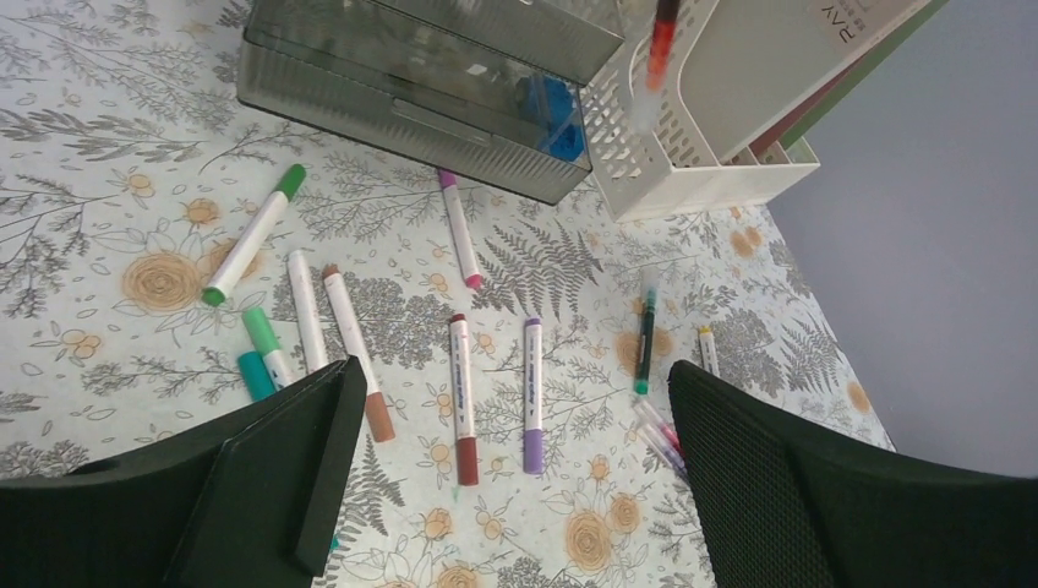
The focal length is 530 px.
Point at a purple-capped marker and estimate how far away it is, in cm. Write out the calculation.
Location: (531, 380)
Edges: (534, 317), (534, 473)
Apparent size = 473 − 317 = 156 px
True size ≈ 12.1 cm
Depth = focal length × true size ÷ apparent size = 530 × 12.1 ÷ 156 = 41.1 cm
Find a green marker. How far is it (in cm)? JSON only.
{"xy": [257, 232], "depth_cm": 34.2}
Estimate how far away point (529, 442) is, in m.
0.382
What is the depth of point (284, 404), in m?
0.104
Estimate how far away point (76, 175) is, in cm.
31.1
